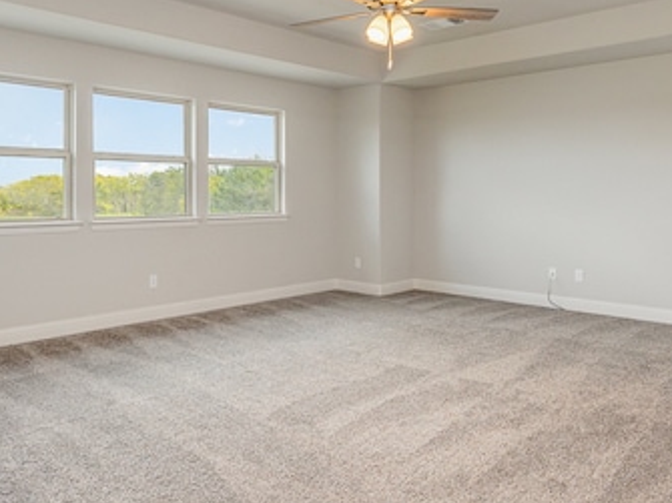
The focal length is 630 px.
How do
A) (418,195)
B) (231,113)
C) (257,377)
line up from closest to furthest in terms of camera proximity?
(257,377)
(231,113)
(418,195)

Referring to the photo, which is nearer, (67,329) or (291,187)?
(67,329)

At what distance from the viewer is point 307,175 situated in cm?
719

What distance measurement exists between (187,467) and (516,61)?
472cm

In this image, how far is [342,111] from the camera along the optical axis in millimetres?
7415

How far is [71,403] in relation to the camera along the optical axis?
3.64 metres

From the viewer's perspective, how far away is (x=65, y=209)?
5229 millimetres

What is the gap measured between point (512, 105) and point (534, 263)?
1.69 metres

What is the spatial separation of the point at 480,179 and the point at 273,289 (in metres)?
2.58

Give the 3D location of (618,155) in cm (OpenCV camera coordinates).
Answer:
(268, -93, 606)

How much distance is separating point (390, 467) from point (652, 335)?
347 cm

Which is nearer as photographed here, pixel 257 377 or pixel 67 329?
pixel 257 377

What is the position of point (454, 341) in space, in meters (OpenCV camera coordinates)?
(0.93, 0.70, 5.12)

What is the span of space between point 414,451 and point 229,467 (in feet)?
2.77

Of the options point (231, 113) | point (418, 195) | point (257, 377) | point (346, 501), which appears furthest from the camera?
point (418, 195)

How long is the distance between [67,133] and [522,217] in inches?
179

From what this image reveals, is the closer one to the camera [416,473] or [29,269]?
[416,473]

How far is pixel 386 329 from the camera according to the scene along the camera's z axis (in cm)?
550

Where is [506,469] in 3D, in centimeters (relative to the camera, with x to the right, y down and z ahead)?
(73, 94, 286)

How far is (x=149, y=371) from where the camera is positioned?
426 centimetres

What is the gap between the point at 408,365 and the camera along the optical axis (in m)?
4.43

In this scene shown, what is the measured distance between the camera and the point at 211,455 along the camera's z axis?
297cm

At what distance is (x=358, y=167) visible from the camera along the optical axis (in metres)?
7.32
